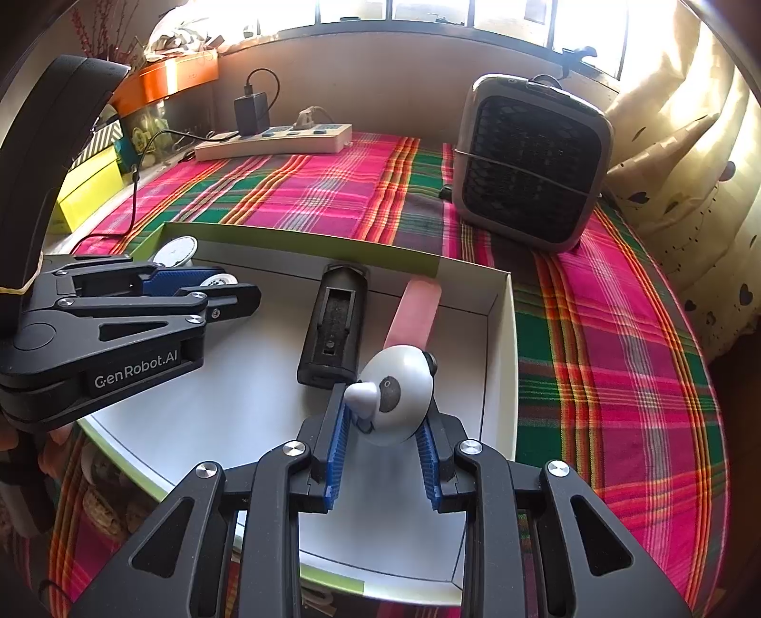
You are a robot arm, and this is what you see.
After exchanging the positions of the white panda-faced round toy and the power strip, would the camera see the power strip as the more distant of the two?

no

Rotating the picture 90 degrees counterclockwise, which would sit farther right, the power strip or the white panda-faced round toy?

the white panda-faced round toy

